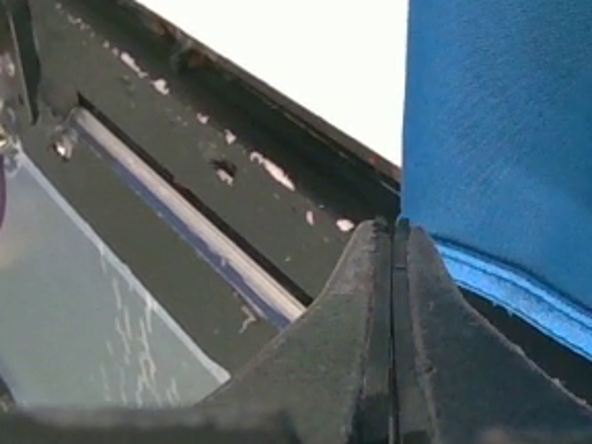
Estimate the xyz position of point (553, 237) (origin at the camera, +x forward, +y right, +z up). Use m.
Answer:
(0.158, 0.047, -0.003)

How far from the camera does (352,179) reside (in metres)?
0.263

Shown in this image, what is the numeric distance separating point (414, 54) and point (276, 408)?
0.364 feet

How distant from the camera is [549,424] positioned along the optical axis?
0.238ft

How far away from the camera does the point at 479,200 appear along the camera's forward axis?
0.561ft

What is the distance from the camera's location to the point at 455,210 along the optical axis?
17.9 centimetres

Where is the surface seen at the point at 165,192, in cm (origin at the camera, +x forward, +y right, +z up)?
(37.2, -5.2, 1.3)

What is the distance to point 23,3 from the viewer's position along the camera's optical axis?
434 mm

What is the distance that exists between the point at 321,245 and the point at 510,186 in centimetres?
12.0

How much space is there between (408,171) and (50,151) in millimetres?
315

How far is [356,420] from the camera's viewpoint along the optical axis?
7.3 cm

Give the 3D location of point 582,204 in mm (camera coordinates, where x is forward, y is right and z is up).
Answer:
(149, 50, 3)

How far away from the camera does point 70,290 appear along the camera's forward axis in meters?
0.555

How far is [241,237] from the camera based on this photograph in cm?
33.2

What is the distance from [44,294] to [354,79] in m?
0.431

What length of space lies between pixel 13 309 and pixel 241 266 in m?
0.445

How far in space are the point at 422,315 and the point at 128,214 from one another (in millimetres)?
321

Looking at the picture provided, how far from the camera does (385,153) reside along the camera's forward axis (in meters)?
0.234

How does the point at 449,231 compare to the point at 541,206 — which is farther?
the point at 449,231
